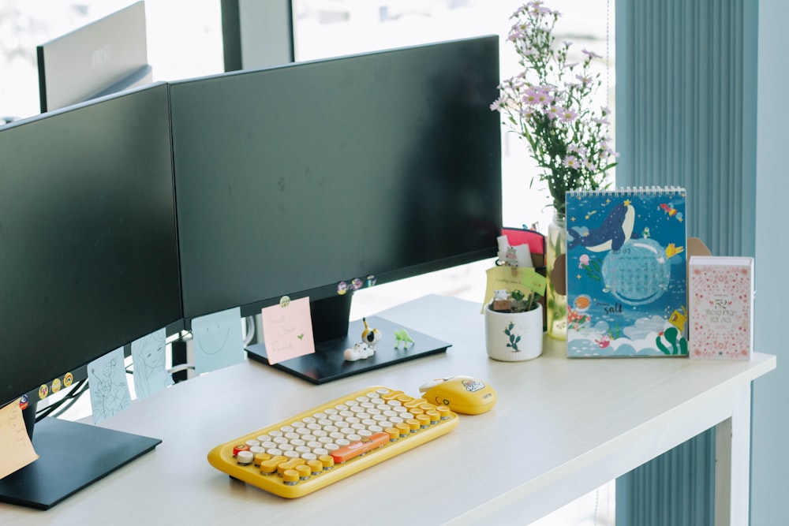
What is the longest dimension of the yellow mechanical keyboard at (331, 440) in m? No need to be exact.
Somewhere around 0.3 m.
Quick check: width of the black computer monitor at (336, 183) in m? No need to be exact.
Around 0.5 m, I'd say.
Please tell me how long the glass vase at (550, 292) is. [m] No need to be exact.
It measures roughly 0.2 m.
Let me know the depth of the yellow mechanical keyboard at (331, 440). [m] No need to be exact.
It's roughly 1.7 m from the lens.
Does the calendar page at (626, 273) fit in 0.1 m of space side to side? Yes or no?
no
